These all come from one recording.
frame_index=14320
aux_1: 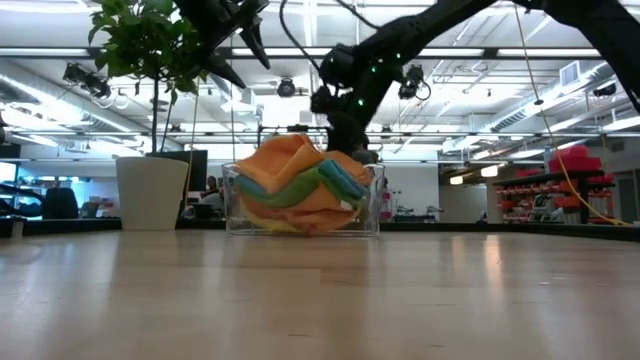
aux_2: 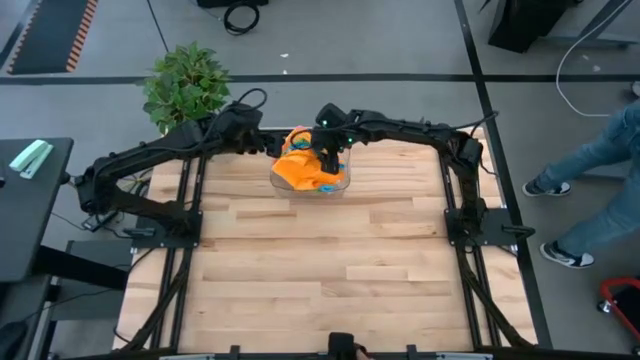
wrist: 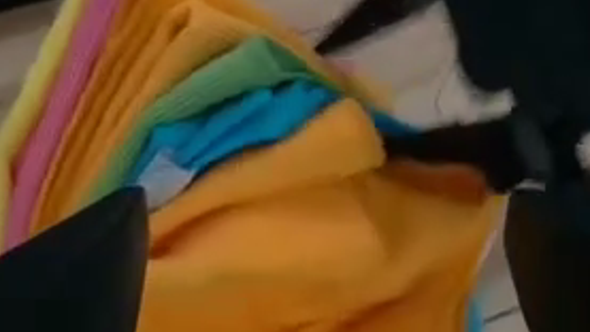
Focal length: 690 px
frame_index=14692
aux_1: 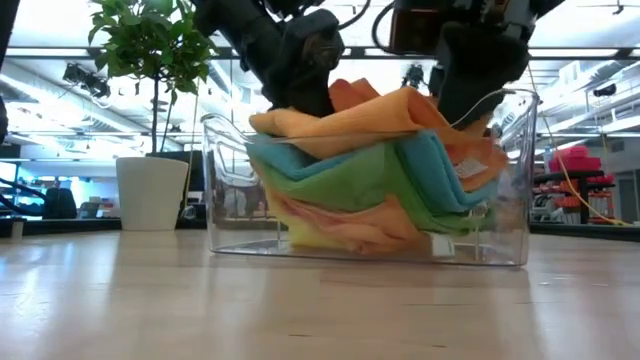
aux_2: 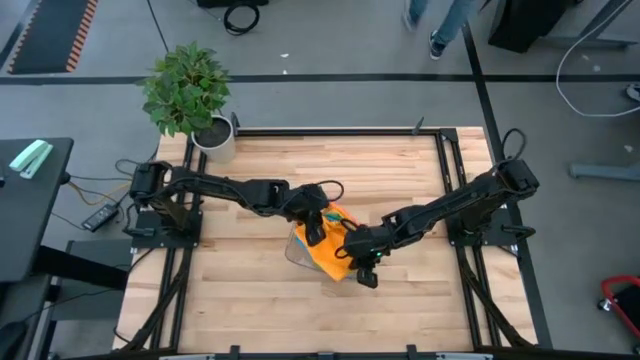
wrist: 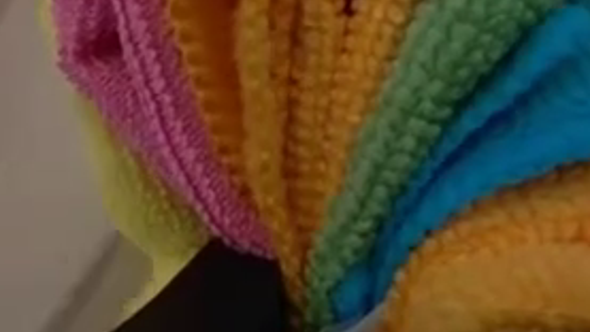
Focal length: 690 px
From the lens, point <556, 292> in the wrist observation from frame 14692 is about 6.5 cm away.
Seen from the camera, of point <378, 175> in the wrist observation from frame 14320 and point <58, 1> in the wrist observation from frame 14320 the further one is point <58, 1> in the wrist observation from frame 14320.
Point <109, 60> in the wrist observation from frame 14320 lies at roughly 24.8 cm from the camera.
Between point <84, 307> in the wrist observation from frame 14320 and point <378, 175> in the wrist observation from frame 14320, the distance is 21.0 cm.
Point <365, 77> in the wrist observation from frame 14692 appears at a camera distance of 7.6 cm.
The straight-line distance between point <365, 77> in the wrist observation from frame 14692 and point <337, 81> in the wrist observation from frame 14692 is 0.3 cm.
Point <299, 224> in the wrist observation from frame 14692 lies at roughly 8.1 cm from the camera.
